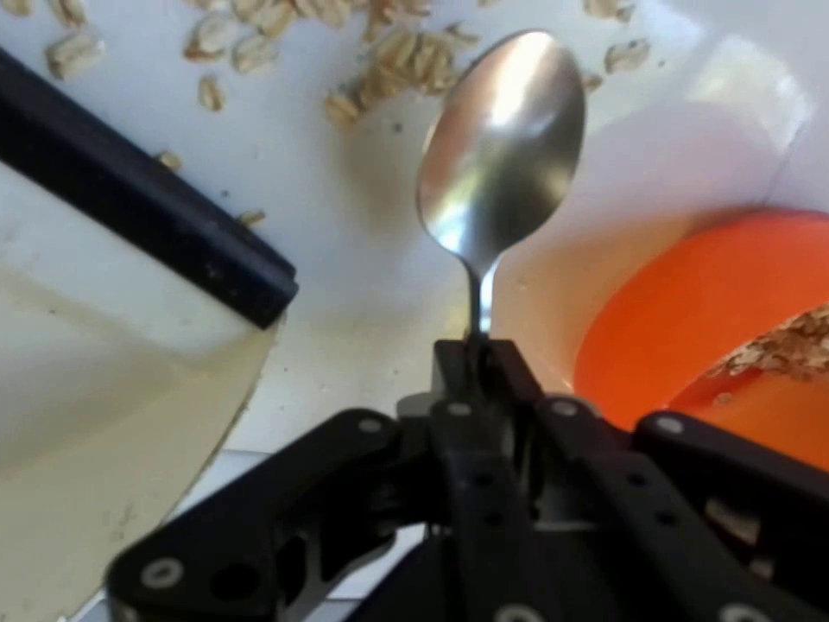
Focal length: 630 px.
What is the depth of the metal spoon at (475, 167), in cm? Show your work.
Actual span: about 3.4 cm
Edge pixels: (427, 141), (554, 211)
Span in pixels = sqrt((554 - 427)^2 + (211 - 141)^2) = 145 px
Depth = focal length * actual span / span in pixels = 630 * 3.4 / 145 = 14.8 cm
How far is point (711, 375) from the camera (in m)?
0.229
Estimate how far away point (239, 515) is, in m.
0.095
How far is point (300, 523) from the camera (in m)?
0.098
